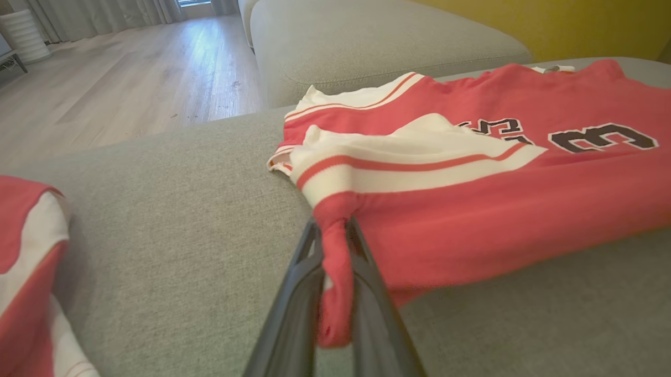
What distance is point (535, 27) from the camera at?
60.5 centimetres.
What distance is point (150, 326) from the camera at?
12.4 centimetres.
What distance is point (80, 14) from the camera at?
248.5 centimetres.
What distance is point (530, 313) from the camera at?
12.3 centimetres.
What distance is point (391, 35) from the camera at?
56.8 centimetres.
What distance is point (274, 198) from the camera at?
18.5 centimetres.
